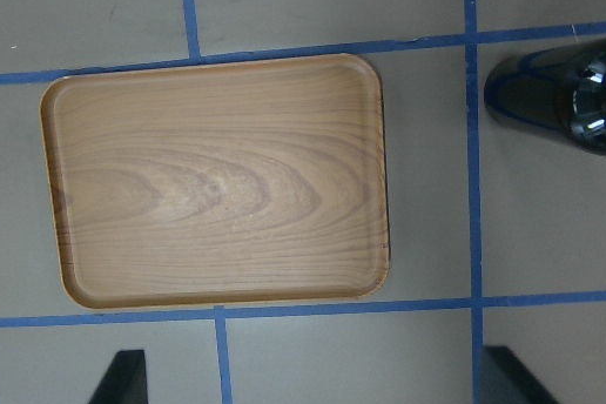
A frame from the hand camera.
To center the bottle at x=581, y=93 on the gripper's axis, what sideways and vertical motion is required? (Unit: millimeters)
Right by 175 mm, up by 83 mm
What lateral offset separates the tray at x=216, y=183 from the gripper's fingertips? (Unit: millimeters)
Left by 59 mm
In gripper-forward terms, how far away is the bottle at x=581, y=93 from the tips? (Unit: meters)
0.170 m
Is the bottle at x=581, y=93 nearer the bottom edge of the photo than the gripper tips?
Nope
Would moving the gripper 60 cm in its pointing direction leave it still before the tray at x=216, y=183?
Nope
